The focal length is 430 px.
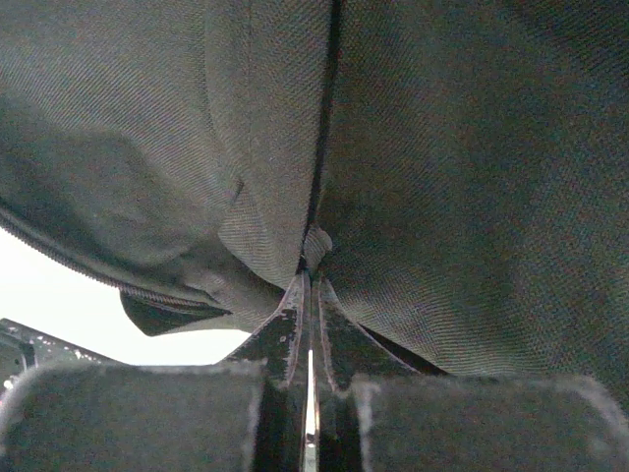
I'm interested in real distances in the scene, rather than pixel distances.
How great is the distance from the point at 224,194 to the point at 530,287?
130 millimetres

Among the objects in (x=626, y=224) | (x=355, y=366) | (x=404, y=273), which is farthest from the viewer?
(x=404, y=273)

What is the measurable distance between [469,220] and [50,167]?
19.3 centimetres

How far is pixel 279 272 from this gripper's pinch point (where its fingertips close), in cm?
4.2

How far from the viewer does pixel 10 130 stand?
20.0 cm

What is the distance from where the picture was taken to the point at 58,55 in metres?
0.18

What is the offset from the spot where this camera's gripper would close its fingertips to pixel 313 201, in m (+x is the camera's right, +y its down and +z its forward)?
(0.000, -0.031, 0.025)

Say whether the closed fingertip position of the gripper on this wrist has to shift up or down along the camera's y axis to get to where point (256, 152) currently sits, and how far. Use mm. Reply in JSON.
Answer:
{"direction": "up", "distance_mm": 50}

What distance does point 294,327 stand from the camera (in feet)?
0.32

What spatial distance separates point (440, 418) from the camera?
32 mm

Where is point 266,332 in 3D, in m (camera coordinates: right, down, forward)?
(-0.011, 0.022, 0.095)

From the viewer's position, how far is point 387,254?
0.17 meters

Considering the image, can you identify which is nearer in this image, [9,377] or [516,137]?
[516,137]

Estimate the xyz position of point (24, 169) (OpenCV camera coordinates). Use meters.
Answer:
(-0.141, -0.032, 0.204)

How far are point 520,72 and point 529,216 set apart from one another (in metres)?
0.05

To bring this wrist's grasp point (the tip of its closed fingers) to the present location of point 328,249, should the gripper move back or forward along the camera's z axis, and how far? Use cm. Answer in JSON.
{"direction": "forward", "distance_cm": 3.5}

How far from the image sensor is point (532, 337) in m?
0.15

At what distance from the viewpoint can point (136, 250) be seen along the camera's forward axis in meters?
0.21

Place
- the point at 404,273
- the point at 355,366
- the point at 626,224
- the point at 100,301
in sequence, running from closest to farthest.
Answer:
1. the point at 355,366
2. the point at 626,224
3. the point at 404,273
4. the point at 100,301

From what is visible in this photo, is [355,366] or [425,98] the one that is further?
[425,98]

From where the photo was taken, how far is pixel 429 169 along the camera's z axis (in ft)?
0.53

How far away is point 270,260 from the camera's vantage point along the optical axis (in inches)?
7.44

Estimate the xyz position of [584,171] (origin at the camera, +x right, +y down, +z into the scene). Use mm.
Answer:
(87, -21, 134)

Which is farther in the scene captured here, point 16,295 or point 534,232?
point 16,295

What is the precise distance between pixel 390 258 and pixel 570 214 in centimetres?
6.5

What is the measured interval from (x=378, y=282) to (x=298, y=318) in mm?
75

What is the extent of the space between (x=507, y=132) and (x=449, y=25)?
0.04m
